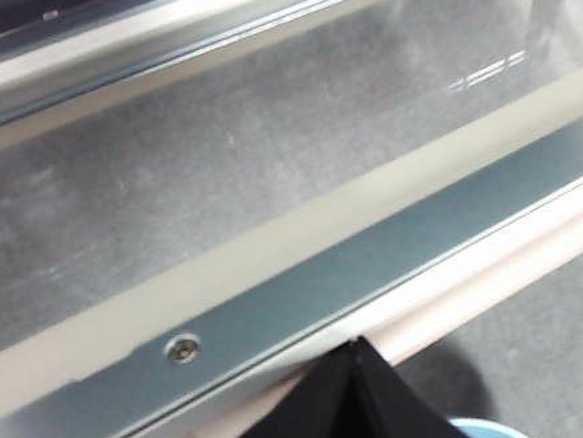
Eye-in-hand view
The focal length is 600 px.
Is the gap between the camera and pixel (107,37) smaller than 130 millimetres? No
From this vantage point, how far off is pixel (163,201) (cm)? Approximately 18.3 centimetres
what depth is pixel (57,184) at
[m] Approximately 0.205 metres
